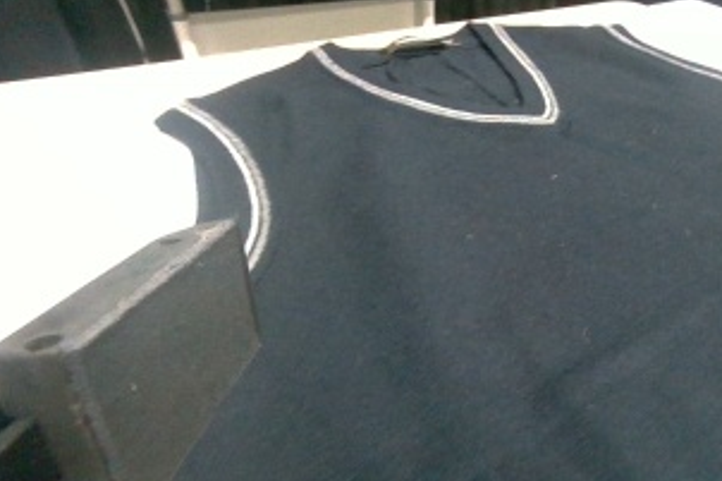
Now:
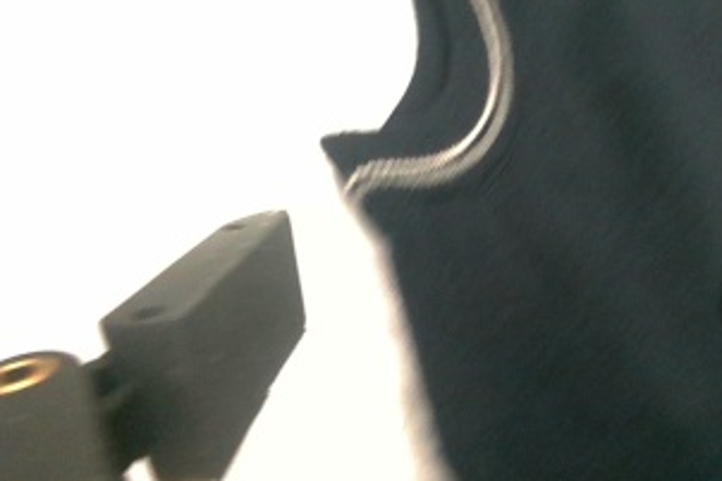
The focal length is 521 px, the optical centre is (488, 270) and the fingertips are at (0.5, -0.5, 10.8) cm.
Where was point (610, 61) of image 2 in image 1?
[360, 199]
